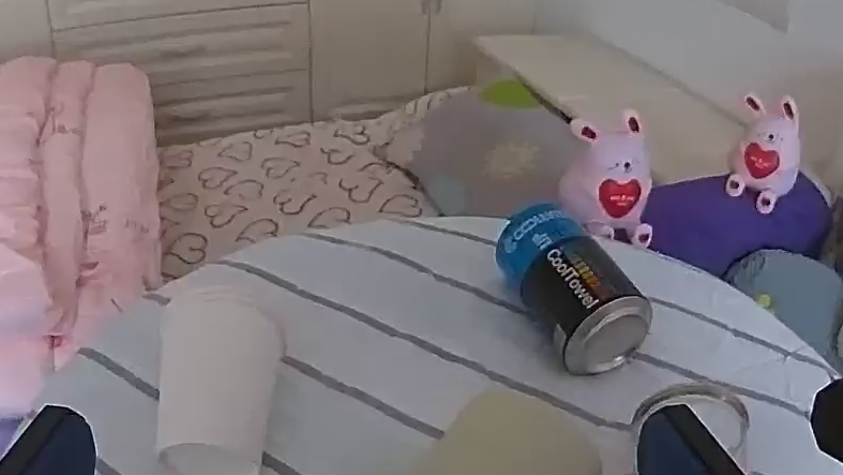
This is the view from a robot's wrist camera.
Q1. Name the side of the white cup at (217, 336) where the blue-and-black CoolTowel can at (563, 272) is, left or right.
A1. right

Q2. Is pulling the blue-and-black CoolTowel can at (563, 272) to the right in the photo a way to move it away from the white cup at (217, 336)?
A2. yes

